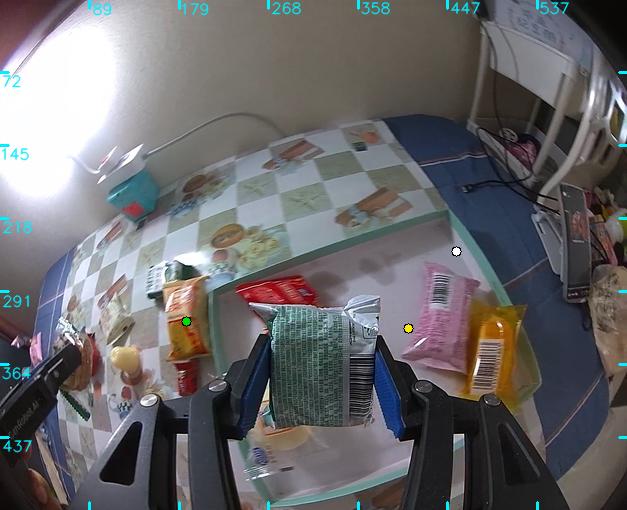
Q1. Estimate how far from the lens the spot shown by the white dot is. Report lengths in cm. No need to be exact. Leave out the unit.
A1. 25

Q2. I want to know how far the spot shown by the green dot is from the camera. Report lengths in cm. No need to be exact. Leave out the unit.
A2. 22

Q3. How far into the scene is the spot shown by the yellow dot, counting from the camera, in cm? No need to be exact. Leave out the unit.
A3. 22

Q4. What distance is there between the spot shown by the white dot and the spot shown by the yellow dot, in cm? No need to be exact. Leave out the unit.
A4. 12

